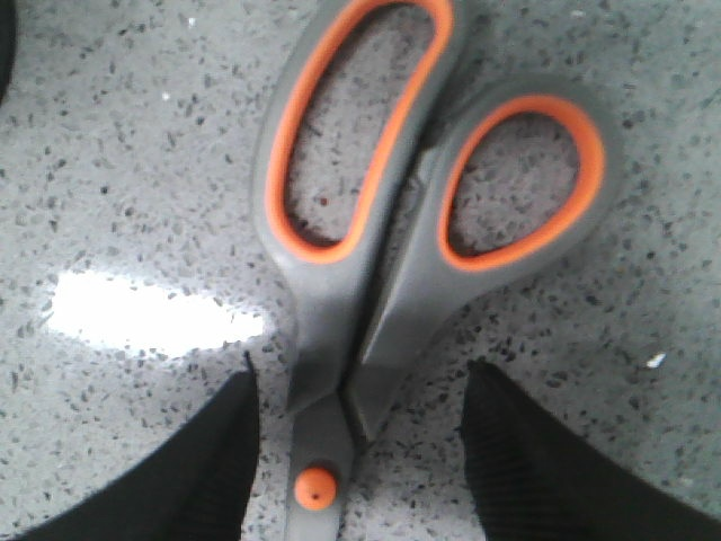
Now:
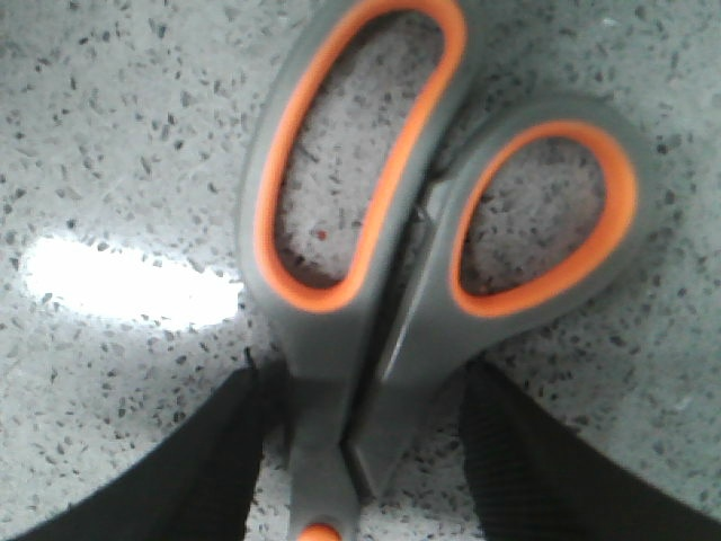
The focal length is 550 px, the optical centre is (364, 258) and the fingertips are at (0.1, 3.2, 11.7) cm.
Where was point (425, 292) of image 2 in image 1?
[415, 249]
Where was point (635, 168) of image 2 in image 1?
[604, 139]
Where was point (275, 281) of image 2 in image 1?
[283, 236]
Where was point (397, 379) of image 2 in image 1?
[389, 331]
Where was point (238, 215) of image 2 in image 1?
[250, 183]
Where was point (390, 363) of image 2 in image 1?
[383, 316]
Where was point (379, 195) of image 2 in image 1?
[375, 163]
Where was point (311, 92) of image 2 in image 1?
[316, 73]
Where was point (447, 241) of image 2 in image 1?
[436, 201]
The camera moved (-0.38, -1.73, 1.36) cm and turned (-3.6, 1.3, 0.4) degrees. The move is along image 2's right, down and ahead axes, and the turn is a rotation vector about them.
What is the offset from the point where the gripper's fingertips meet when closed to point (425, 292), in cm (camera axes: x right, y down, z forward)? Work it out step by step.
In image 1: (415, 249)
Lens distortion: small
With the camera's turn undone = (415, 249) rotated by (3.6, -1.3, -0.4) degrees = (402, 214)
Shift in y = 214 - 292 = -78 px
Pixels from centre = 214 - 258 = -44 px
Depth = (focal length * move down - pixels from centre * move ahead) / shift = (550 * (-1.73) - (-44) * 1.36) / (-78) = (-951.5 - (-59.84)) / (-78) = -891.66 / (-78) = 11.4 cm
Right of the camera = (x - centre x) * depth / focal length = (425 - 364) * 11.4 / 550 = 1.3 cm
Down from the camera = (y - centre y) * depth / focal length = (292 - 258) * 11.4 / 550 = 0.7 cm
From the fingertips = (right, down, depth) - fingertips = (1.3, 0.7, 11.4) - (0.1, 3.2, 11.7) = (1.2, -2.5, -0.3) cm
Between the fingers? no
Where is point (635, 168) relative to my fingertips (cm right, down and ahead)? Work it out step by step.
In image 1: (604, 139)
Lens distortion: small
With the camera's turn undone = (604, 139) rotated by (3.6, -1.3, -0.4) degrees = (592, 102)
Shift in y = 102 - 168 = -66 px
Pixels from centre = 102 - 258 = -156 px
Depth = (focal length * move down - pixels from centre * move ahead) / shift = (550 * (-1.73) - (-156) * 1.36) / (-66) = (-951.5 - (-212.16)) / (-66) = -739.34 / (-66) = 11.2 cm
Right of the camera = (x - centre x) * depth / focal length = (635 - 364) * 11.2 / 550 = 5.5 cm
Down from the camera = (y - centre y) * depth / focal length = (168 - 258) * 11.2 / 550 = -1.8 cm
From the fingertips = (right, down, depth) - fingertips = (5.5, -1.8, 11.2) - (0.1, 3.2, 11.7) = (5.4, -5.0, -0.5) cm
Between the fingers? no
